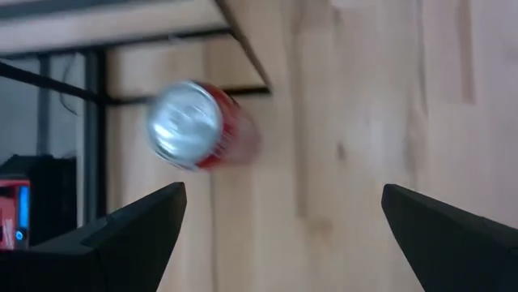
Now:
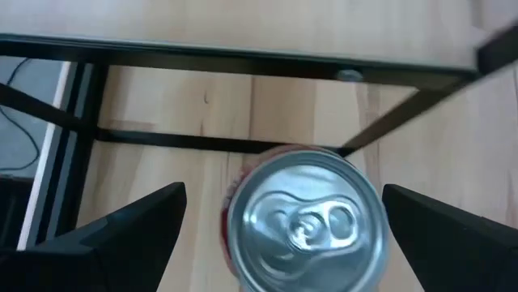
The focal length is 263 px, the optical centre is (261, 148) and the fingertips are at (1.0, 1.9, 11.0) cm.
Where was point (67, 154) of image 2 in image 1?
[92, 121]
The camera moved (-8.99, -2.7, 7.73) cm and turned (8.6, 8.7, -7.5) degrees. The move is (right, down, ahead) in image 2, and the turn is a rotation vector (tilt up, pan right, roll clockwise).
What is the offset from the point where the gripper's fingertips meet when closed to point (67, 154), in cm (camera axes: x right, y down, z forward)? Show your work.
Match in image 1: (92, 121)
Lens distortion: small
Without the rotation = (92, 121) rotated by (-8.6, -8.7, 7.5) degrees = (35, 133)
Shift in x = 35 - 67 = -32 px
Pixels from centre = 35 - 261 = -226 px
Depth = (focal length * move right - pixels from centre * move ahead) / shift = (263 * (-8.99) - (-226) * 7.73) / (-32) = (-2364.37 - (-1746.98)) / (-32) = -617.39 / (-32) = 19.3 cm
Right of the camera ~ -14.4 cm
Down from the camera ~ 0.4 cm
From the fingertips = (right, down, depth) - fingertips = (-14.4, 0.4, 19.3) - (1.0, 1.9, 11.0) = (-15.4, -1.5, 8.3) cm
Between the fingers? no
